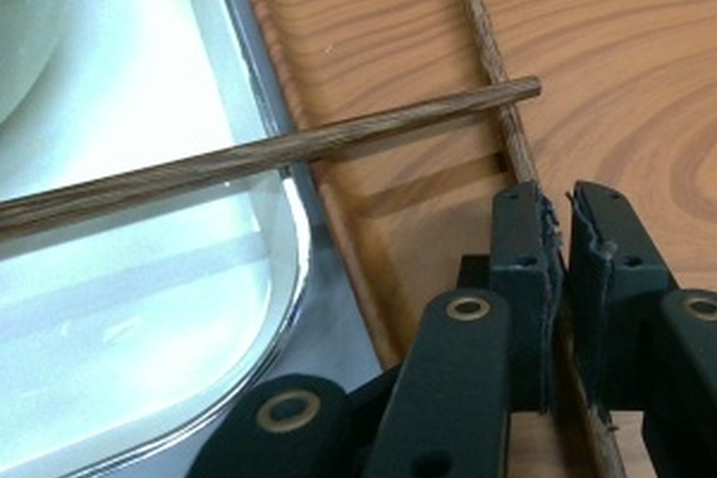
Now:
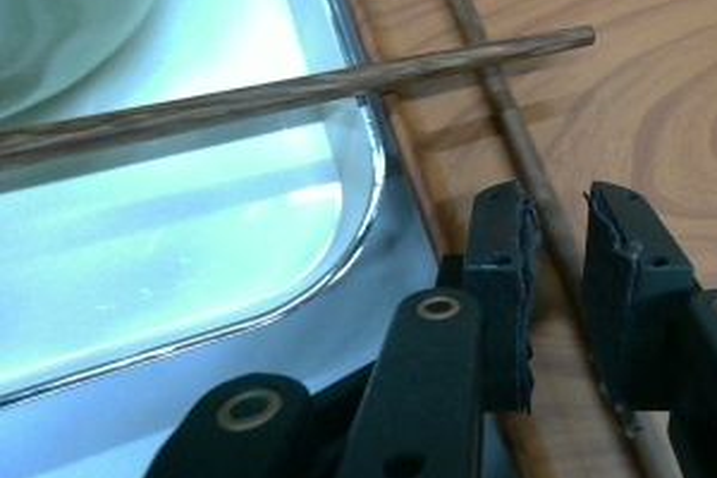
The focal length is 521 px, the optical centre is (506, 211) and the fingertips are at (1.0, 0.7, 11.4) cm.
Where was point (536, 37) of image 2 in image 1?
[476, 91]
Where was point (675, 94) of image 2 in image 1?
[631, 139]
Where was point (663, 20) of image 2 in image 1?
[615, 60]
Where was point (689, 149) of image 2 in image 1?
[649, 197]
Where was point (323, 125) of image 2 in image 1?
[249, 195]
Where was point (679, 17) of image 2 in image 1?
[632, 57]
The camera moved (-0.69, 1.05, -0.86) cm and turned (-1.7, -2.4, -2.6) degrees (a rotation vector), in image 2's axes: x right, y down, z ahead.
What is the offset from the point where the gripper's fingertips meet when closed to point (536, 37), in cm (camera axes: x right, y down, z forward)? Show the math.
In image 1: (476, 91)
Lens distortion: small
Without the rotation = (476, 91) rotated by (1.7, 2.4, 2.6) degrees = (504, 74)
Shift in y = 74 − 37 = 37 px
Pixels from centre = 74 − 211 = -137 px
Depth = (focal length × move down − pixels from centre × move ahead) ÷ shift = (521 × 1.05 − (-137) × (-0.86)) ÷ 37 = (547.05 − 117.82) ÷ 37 = 429.23 ÷ 37 = 11.6 cm
Right of the camera = (x − centre x) × depth ÷ focal length = (536 − 506) × 11.6 ÷ 521 = 0.7 cm
Down from the camera = (y − centre y) × depth ÷ focal length = (37 − 211) × 11.6 ÷ 521 = -3.9 cm
Offset = (right, down, depth) − fingertips = (0.7, -3.9, 11.6) − (1.0, 0.7, 11.4) = (-0.3, -4.6, 0.2) cm
Between the fingers? no
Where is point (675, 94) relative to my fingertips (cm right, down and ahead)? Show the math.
In image 1: (631, 139)
Lens distortion: small
Without the rotation = (631, 139) rotated by (1.7, 2.4, 2.6) degrees = (658, 129)
Shift in y = 129 − 94 = 35 px
Pixels from centre = 129 − 211 = -82 px
Depth = (focal length × move down − pixels from centre × move ahead) ÷ shift = (521 × 1.05 − (-82) × (-0.86)) ÷ 35 = (547.05 − 70.52) ÷ 35 = 476.53 ÷ 35 = 13.6 cm
Right of the camera = (x − centre x) × depth ÷ focal length = (675 − 506) × 13.6 ÷ 521 = 4.4 cm
Down from the camera = (y − centre y) × depth ÷ focal length = (94 − 211) × 13.6 ÷ 521 = -3.1 cm
Offset = (right, down, depth) − fingertips = (4.4, -3.1, 13.6) − (1.0, 0.7, 11.4) = (3.4, -3.8, 2.2) cm
Between the fingers? no
